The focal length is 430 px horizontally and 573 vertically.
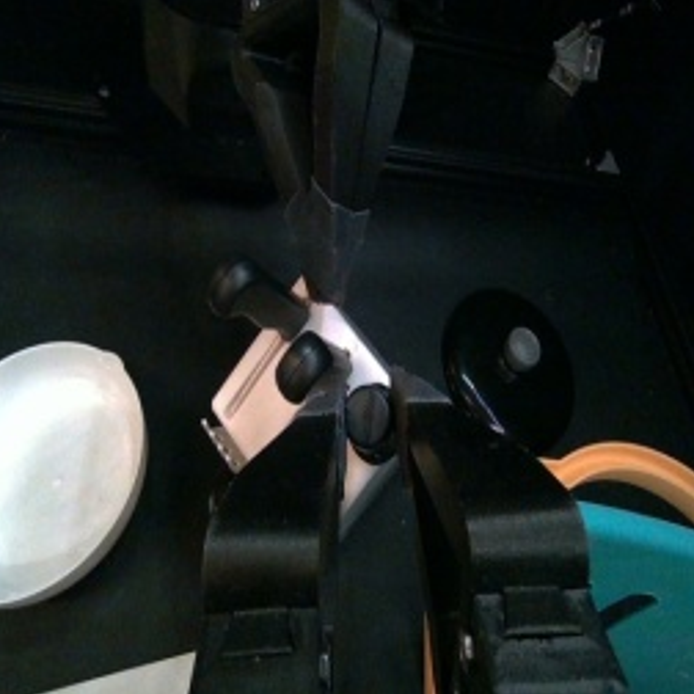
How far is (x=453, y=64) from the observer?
600 millimetres

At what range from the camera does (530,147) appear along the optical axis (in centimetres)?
54.6

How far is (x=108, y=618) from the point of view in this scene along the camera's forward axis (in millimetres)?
264

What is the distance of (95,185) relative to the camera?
407mm

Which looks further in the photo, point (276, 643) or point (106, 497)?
point (106, 497)

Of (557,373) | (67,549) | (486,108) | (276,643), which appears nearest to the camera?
(276,643)

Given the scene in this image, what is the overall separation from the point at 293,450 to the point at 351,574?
237 mm

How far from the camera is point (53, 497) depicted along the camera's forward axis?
28.0 centimetres

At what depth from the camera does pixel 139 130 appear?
1.416ft

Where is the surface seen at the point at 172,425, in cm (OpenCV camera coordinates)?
(-13.2, 4.4, 32.3)

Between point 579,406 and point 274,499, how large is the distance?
0.396m

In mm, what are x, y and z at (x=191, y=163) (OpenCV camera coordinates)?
(-154, -136, 424)

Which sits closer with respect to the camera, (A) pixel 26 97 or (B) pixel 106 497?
(B) pixel 106 497

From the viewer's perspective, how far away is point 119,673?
0.828ft

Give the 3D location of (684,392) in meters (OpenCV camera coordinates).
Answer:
(0.344, 0.035, 0.439)

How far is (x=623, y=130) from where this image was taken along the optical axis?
0.567m

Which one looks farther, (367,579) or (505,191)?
(505,191)

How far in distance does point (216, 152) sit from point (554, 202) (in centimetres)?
39.8

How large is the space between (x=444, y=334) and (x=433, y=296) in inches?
1.37

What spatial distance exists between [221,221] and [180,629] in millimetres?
269

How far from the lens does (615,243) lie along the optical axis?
0.518 m

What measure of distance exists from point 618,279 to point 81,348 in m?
0.534

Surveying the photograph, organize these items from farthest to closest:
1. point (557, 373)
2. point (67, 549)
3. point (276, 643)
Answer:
1. point (557, 373)
2. point (67, 549)
3. point (276, 643)
